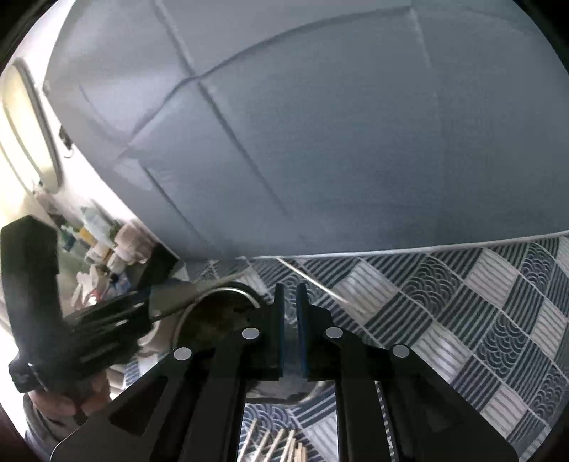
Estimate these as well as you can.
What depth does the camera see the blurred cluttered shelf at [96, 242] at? 559 mm
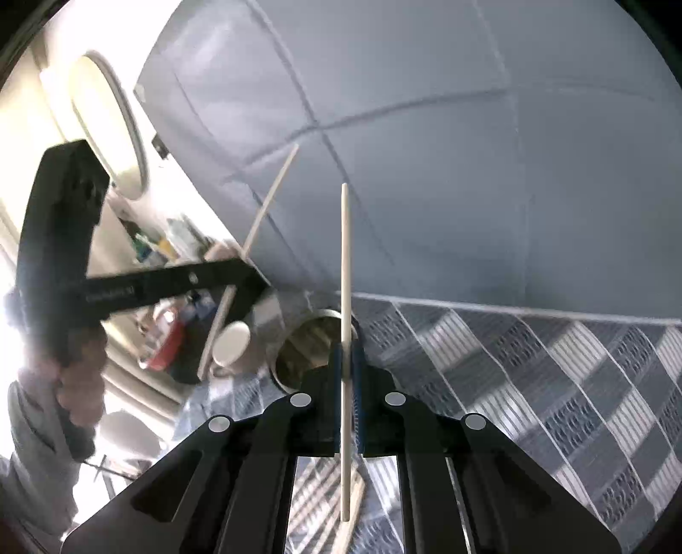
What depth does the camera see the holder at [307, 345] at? 307 mm
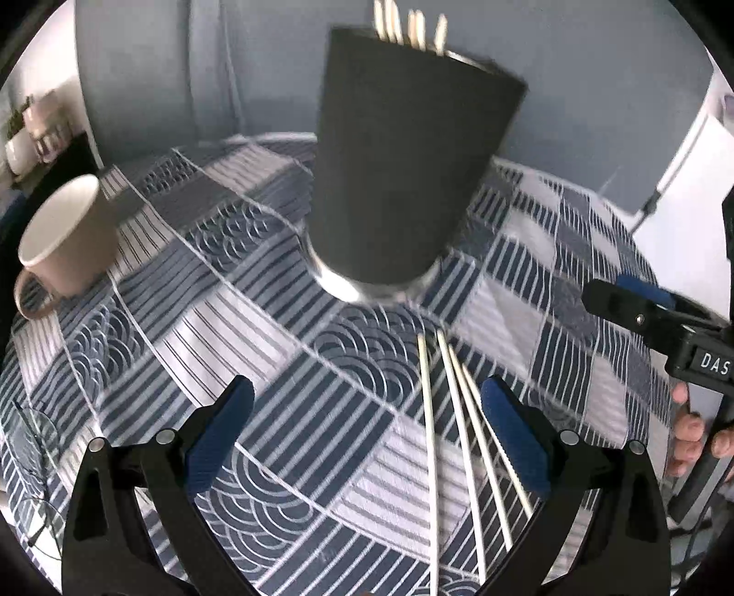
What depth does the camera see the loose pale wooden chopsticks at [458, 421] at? 162 mm
